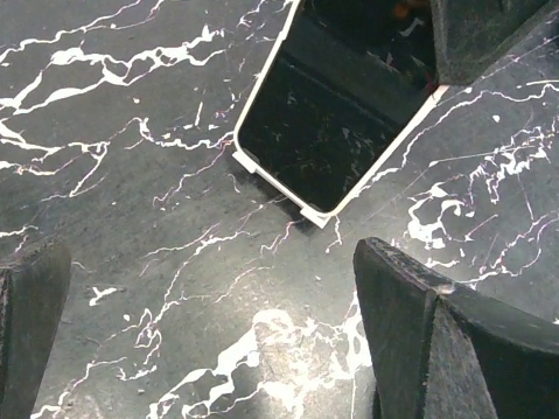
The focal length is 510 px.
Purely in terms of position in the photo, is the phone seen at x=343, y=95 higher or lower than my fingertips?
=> higher
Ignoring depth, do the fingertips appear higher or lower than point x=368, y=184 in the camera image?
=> lower
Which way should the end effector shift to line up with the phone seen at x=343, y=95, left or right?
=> right
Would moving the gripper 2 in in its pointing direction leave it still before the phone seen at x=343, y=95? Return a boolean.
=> true
